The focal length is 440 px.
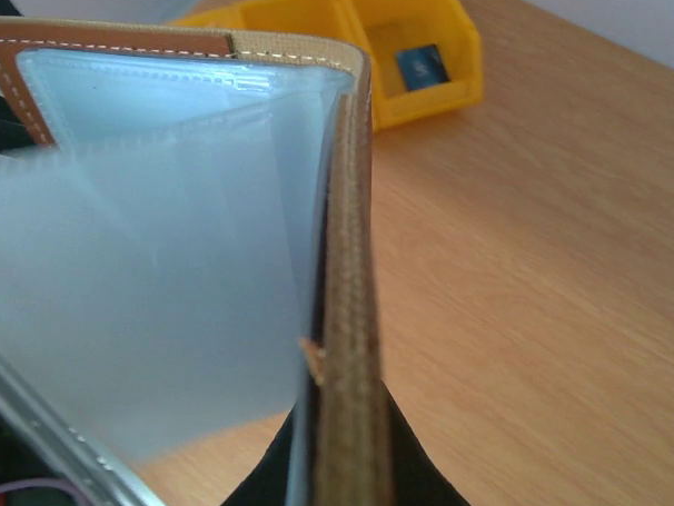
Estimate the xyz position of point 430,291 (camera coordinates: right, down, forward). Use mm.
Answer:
(95, 39, 441)

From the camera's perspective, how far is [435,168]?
0.484 meters

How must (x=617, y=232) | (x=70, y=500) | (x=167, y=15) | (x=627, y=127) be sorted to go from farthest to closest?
(x=167, y=15) > (x=627, y=127) > (x=617, y=232) > (x=70, y=500)

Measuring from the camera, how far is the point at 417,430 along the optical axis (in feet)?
1.319

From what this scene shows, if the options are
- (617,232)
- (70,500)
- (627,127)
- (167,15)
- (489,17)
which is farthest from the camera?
(167,15)

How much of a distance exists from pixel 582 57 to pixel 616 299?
296 mm

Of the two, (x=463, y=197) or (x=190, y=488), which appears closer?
(x=190, y=488)

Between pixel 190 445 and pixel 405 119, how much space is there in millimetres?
395

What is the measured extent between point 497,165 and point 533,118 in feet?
0.246

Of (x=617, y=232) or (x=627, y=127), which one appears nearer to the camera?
(x=617, y=232)

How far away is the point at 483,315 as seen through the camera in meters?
0.429

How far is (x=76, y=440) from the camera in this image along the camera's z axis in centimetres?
42.7

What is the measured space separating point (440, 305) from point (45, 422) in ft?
1.347

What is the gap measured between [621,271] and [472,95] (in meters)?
0.238

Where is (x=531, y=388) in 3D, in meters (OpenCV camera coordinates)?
(0.181, 0.126, 0.404)

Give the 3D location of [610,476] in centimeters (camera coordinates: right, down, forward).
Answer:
(23.8, 19.4, 37.6)

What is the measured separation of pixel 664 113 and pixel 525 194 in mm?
190

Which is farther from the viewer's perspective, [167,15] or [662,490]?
[167,15]

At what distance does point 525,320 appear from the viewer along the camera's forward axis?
0.424 m

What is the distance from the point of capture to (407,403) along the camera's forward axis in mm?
410

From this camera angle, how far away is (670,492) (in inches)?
14.52

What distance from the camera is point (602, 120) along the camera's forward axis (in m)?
0.484

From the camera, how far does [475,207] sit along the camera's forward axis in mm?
465
